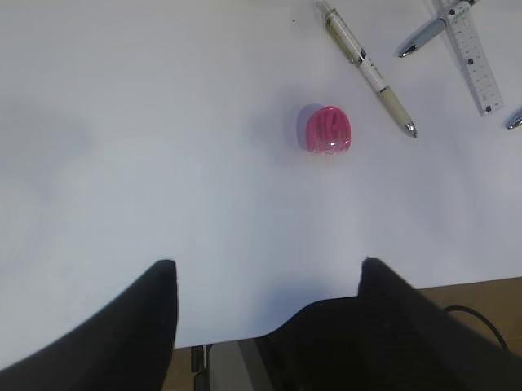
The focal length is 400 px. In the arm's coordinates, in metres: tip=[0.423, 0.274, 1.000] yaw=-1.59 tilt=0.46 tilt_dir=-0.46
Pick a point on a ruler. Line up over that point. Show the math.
Ruler: at (473, 56)
Where the gripper would land: (210, 229)
Error right in the image ≈ 0.250 m
Error up in the image ≈ 0.167 m
Image right, in the arm's axes = (cos(yaw), sin(yaw)) = (cos(-1.59), sin(-1.59)) = (-0.019, -1.000)
Image up, in the arm's axes = (-sin(yaw), cos(yaw)) = (1.000, -0.019)
Move = error right * image right + error up * image up = 0.250 * (-0.019, -1.000) + 0.167 * (1.000, -0.019) = (0.162, -0.253) m
Target = tip + move = (0.423, 0.274) + (0.162, -0.253) = (0.585, 0.021) m
Length of the move = sqrt(0.162^2 + (-0.253)^2) = 0.300 m
Already lined up (within 0.02 m)? 0.300 >= 0.02, so no
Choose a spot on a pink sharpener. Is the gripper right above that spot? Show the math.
Pink sharpener: at (328, 131)
Where the gripper would land: (210, 229)
Error right in the image ≈ 0.099 m
Error up in the image ≈ 0.085 m
Image right, in the arm's axes = (cos(yaw), sin(yaw)) = (cos(-1.59), sin(-1.59)) = (-0.019, -1.000)
Image up, in the arm's axes = (-sin(yaw), cos(yaw)) = (1.000, -0.019)
Move = error right * image right + error up * image up = 0.099 * (-0.019, -1.000) + 0.085 * (1.000, -0.019) = (0.083, -0.101) m
Target = tip + move = (0.423, 0.274) + (0.083, -0.101) = (0.506, 0.173) m
Length of the move = sqrt(0.083^2 + (-0.101)^2) = 0.131 m
Lined up (within 0.02 m)? 0.131 >= 0.02, so no
